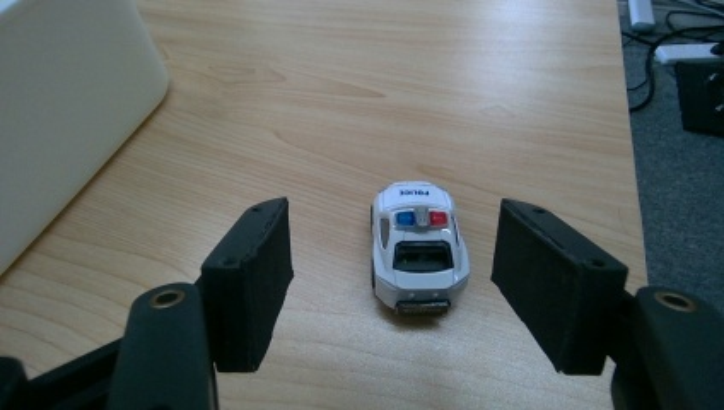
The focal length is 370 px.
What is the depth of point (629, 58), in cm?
127.2
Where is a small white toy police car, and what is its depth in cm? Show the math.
Pixel: (420, 262)
Edge pixels: (373, 248), (465, 245)
Apparent span = sqrt((465 - 373)**2 + (248 - 245)**2) = 92 px
Real span ~ 3.8 cm
Distance from the camera = focal length * real span / apparent span = 370 * 3.8 / 92 = 15.3 cm
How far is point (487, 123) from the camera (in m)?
0.228
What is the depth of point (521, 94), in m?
0.241
